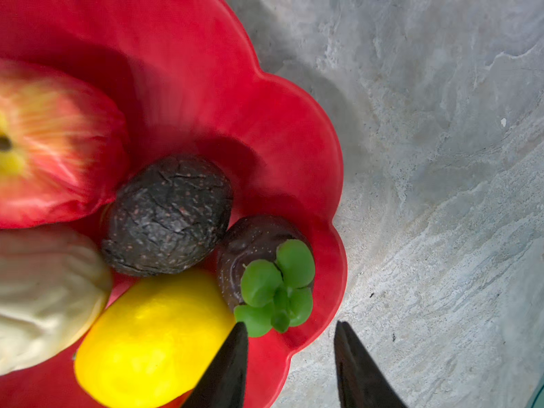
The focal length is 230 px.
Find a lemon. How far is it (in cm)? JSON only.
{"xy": [152, 344], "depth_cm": 11.4}
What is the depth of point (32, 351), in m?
0.10
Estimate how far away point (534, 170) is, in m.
0.26
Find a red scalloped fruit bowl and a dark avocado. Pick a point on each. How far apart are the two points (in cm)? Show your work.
Red scalloped fruit bowl: pixel (168, 55), depth ≈ 12.0 cm
Dark avocado: pixel (170, 213), depth ≈ 10.9 cm
Offset in the image plane ≈ 7.7 cm
Depth offset = 12.0 − 10.9 = 1.1 cm
Distance = √(offset in the image plane² + depth offset²) = √(7.7² + 1.1²) = 7.8 cm
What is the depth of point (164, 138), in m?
0.15
